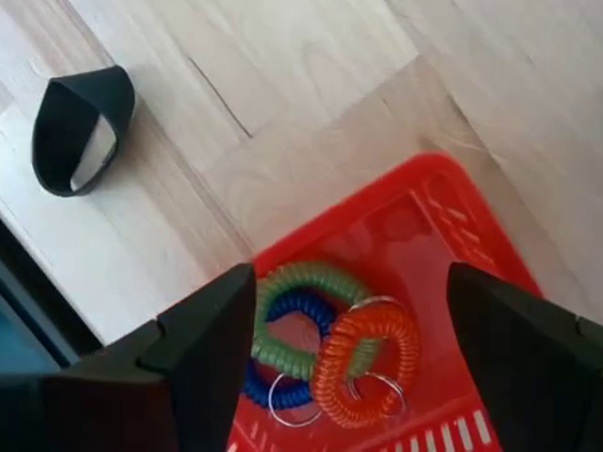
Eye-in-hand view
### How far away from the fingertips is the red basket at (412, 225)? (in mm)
58

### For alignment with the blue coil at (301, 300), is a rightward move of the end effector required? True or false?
false

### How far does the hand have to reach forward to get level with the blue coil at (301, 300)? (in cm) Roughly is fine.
5

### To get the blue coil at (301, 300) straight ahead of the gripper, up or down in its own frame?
down

